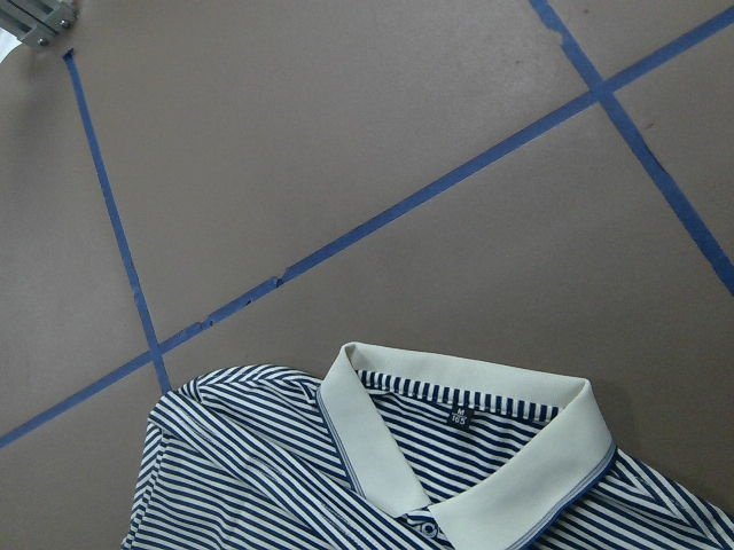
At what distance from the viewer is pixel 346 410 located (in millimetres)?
369

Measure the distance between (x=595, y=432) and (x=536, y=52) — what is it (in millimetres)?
258

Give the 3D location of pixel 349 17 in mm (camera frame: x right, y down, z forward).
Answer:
(-16, -210, 436)

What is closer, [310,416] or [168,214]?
[310,416]

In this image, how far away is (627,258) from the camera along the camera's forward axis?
32.8 cm

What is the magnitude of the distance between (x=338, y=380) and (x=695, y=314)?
0.743ft

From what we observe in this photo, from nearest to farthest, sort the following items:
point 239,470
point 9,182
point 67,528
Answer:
point 239,470
point 67,528
point 9,182

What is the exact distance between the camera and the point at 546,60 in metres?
0.370

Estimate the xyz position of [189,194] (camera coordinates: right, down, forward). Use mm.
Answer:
(-155, -69, 461)

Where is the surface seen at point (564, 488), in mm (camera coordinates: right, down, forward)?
(115, 126, 310)

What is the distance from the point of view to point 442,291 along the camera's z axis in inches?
14.40

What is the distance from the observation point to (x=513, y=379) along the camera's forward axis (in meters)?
0.336

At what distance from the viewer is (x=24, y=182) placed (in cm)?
54.2

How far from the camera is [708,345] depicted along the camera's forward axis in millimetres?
304

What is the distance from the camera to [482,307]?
0.354m

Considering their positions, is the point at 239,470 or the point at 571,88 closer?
the point at 571,88

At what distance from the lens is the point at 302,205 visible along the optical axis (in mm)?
417

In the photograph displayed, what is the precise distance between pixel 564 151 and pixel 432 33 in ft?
0.463

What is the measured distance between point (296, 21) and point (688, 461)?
43.2cm

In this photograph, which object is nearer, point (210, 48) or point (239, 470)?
point (239, 470)

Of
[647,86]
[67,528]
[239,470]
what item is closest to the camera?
[647,86]

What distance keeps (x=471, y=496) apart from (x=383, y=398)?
83 mm

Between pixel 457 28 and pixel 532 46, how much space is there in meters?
0.060
